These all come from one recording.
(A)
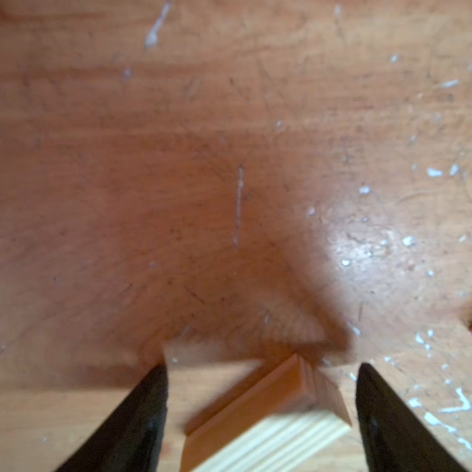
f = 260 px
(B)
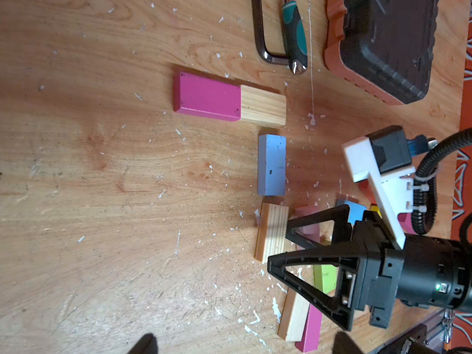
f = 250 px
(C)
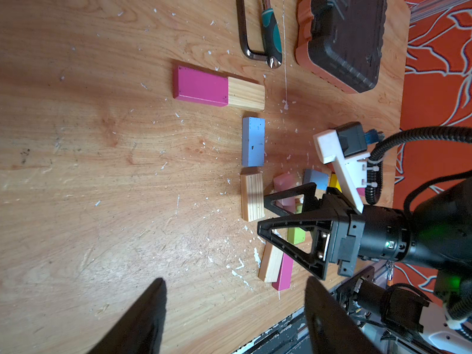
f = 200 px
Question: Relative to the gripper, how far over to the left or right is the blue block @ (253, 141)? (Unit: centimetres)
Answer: It's 2.2 centimeters right.

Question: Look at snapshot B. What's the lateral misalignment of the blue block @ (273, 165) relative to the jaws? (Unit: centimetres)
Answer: Something like 3.0 centimeters right.

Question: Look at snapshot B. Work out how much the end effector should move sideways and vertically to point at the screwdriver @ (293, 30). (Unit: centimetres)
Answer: About 5.2 centimeters right and 11.9 centimeters up.

